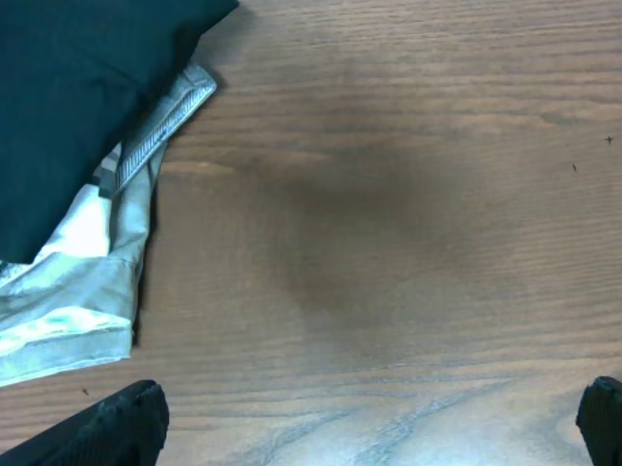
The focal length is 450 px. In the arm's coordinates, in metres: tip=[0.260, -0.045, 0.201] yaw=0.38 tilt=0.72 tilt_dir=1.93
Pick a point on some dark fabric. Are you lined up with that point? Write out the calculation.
Dark fabric: at (55, 67)
Going straight down, the gripper lands at: (367, 377)
Gap right in the picture ≈ -0.175 m
Gap up in the picture ≈ 0.166 m
Picture right, in the arm's axes = (cos(yaw), sin(yaw)) = (cos(0.38), sin(0.38)) = (0.929, 0.371)
Picture up, in the arm's axes = (-sin(yaw), cos(yaw)) = (-0.371, 0.929)
Move = gap right · picture right + gap up · picture up = -0.175 · (0.929, 0.371) + 0.166 · (-0.371, 0.929) = (-0.224, 0.089) m
New position = tip + move = (0.260, -0.045) + (-0.224, 0.089) = (0.036, 0.044) m
Length of the move = √((-0.224)² + 0.089²) = 0.241 m
Lined up (within 0.02 m)? 0.241 ≥ 0.02, so no
